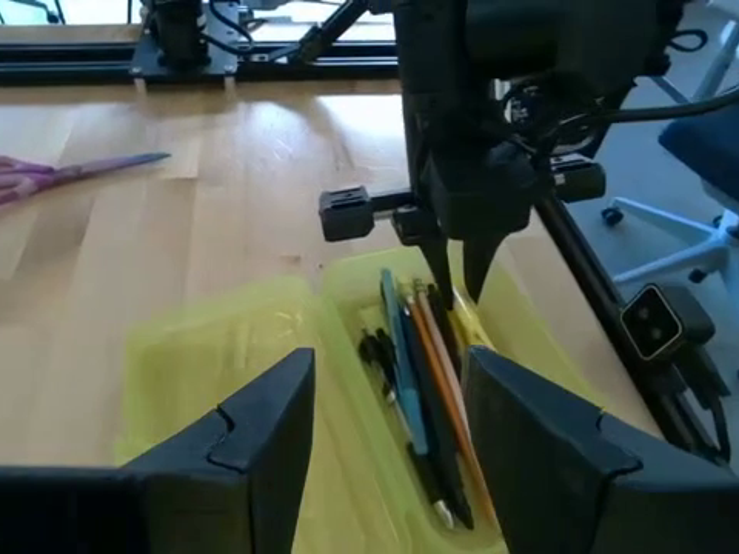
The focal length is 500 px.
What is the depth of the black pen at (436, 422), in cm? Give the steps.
True size ≈ 14.3 cm
Edge pixels: (414, 317), (457, 517)
Size in the image = √((457 − 414)² + (517 − 317)²) = 205 px
Distance = focal length × true size / size in the image = 500 × 14.3 / 205 = 34.9 cm
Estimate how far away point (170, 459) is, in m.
0.060
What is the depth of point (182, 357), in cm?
36.4
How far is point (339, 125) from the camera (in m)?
0.580
